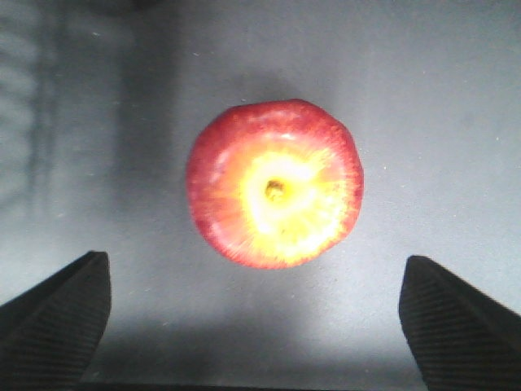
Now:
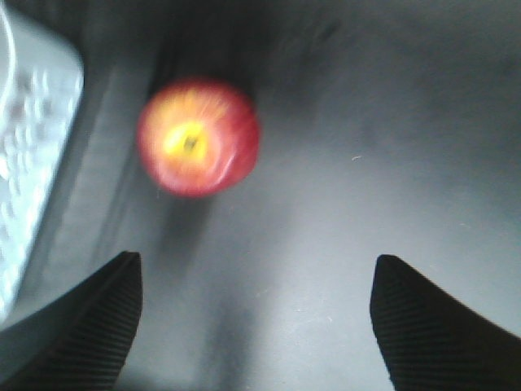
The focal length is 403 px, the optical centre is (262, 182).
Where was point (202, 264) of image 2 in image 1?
[185, 121]
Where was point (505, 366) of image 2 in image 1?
on the gripper
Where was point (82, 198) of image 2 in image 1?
out of view
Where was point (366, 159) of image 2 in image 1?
out of view
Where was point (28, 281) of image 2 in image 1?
out of view
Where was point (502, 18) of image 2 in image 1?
out of view
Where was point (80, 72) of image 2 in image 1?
out of view
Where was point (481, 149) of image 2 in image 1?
out of view
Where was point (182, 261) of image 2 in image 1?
[156, 123]
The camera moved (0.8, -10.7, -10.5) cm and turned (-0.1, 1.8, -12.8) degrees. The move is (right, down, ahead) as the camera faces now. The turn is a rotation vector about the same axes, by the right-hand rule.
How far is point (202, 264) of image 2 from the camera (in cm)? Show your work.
In image 1: (185, 121)
Lens distortion: small
Without the rotation = (185, 121) rotated by (0.1, -1.8, 12.8) degrees = (188, 103)
Disparity in y = 103 − 264 = -161 px
Pixels from centre = 103 − 182 = -79 px
Depth = (focal length × move down − pixels from centre × move ahead) / disparity = (403 × (-10.7) − (-79) × (-10.5)) / (-161) = (-4312.1 − 829.5) / (-161) = -5141.6 / (-161) = 31.9 cm
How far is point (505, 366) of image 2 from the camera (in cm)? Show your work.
In image 1: it moves with the camera, so can't triangulate
Depth by eye ≈ 6.7 cm
